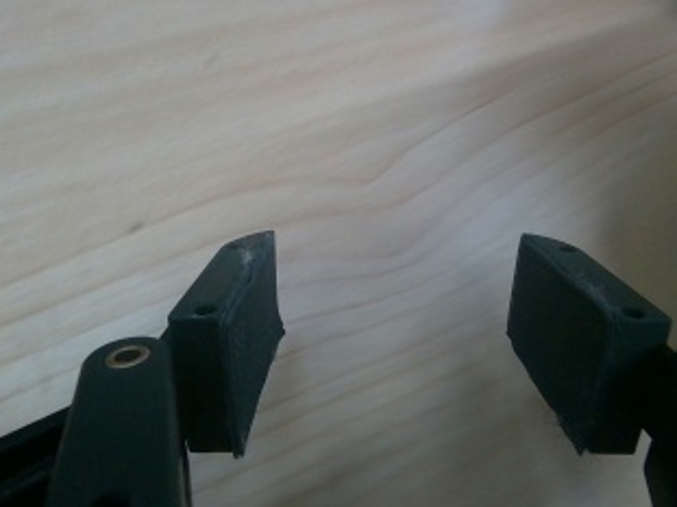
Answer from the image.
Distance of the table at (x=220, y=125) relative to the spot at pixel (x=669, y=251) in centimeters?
13.6 centimeters
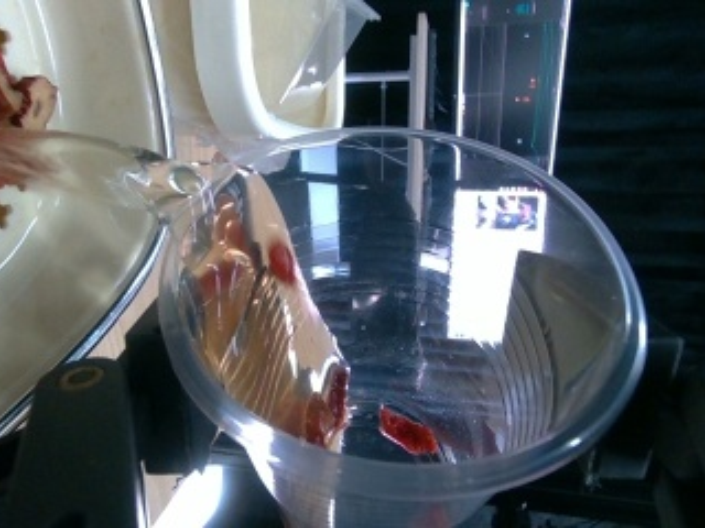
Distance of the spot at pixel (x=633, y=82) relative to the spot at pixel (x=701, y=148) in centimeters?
39.6 centimeters
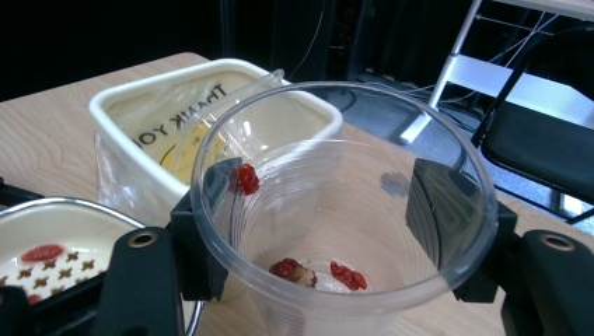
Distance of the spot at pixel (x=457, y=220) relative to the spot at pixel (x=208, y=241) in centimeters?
6.9 centimeters
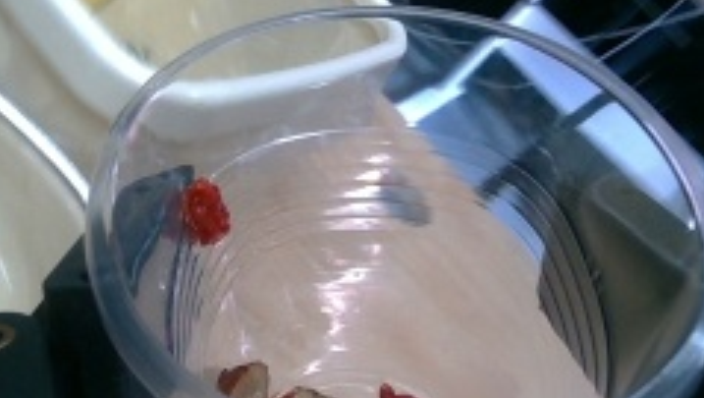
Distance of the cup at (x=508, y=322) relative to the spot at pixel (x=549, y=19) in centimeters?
175.8 centimeters
